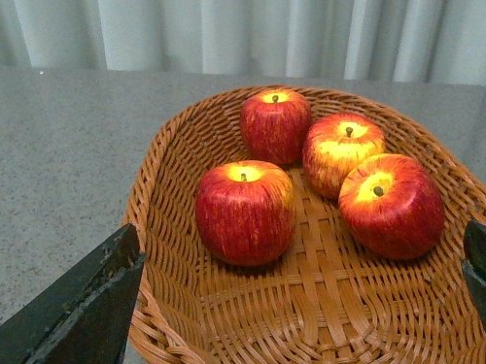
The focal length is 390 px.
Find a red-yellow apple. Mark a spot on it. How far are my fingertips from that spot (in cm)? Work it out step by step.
Where the fingertips would meet: at (293, 228), depth ~ 10.2 cm
Red-yellow apple: at (342, 140), depth ~ 31.1 cm
Ahead = object depth - fingertip depth = 31.1 - 10.2 = 20.9 cm
Right of the fingertips ~ 5.8 cm
Down from the fingertips ~ -2.6 cm
Straight-line distance = sqrt(ahead**2 + right**2 + down**2) = sqrt(20.9**2 + 5.8**2 + (-2.6)**2) = 21.8 cm
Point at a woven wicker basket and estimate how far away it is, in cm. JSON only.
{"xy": [333, 308], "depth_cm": 24.6}
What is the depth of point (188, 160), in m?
0.345
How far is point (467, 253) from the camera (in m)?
0.094
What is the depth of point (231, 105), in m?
0.403
